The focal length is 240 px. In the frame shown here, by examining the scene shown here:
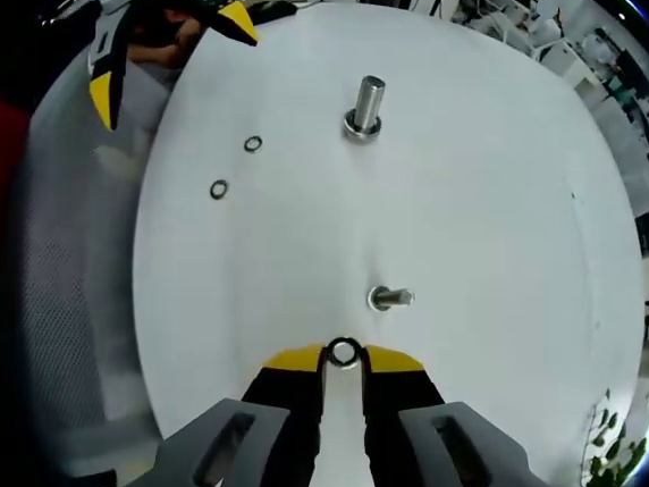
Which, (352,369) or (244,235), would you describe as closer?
(352,369)

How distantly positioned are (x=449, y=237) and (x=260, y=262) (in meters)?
0.164

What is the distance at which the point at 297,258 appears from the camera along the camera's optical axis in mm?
187

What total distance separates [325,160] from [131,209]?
21.5 cm

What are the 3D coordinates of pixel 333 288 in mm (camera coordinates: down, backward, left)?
(35, -182, -6)

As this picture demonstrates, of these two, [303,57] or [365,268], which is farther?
[303,57]

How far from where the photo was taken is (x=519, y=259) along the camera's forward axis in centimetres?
19.3

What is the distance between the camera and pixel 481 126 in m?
0.232

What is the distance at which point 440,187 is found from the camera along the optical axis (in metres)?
0.206

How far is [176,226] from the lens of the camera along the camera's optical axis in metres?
0.190

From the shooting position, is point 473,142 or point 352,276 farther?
point 473,142

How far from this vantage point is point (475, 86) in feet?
0.836

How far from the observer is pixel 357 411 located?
0.158m

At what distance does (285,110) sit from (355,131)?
8.1 centimetres

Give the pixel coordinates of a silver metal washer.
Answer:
(346, 339)

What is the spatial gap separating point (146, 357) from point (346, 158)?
26.5cm

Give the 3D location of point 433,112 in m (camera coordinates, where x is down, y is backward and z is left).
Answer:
(-0.153, -0.231, -0.126)

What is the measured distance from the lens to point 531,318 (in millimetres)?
178
